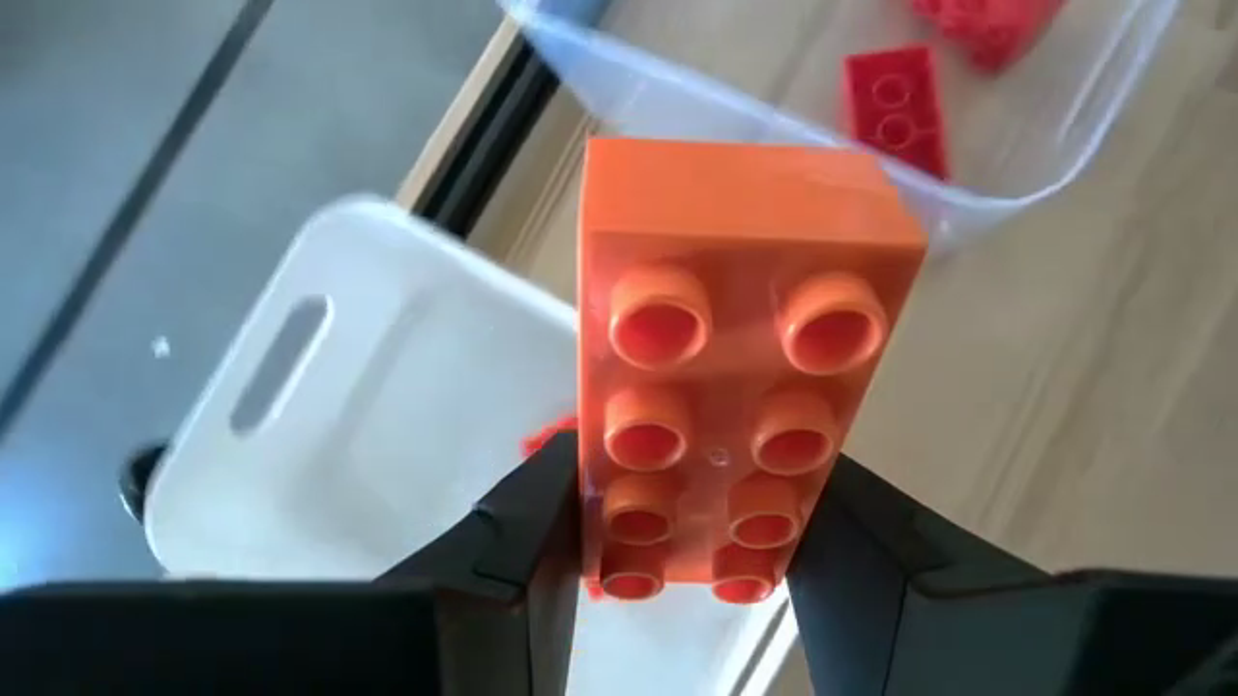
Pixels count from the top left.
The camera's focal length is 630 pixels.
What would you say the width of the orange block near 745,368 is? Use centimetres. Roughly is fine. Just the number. 3
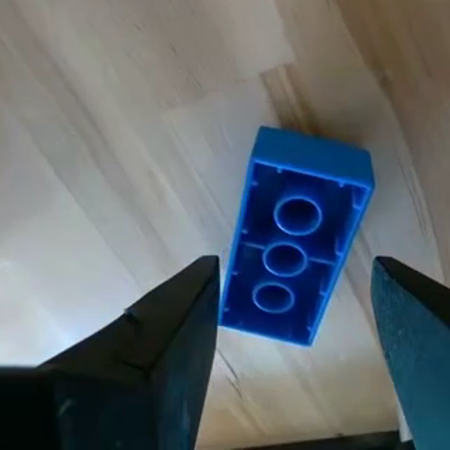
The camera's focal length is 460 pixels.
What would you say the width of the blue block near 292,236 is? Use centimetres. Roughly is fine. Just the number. 3
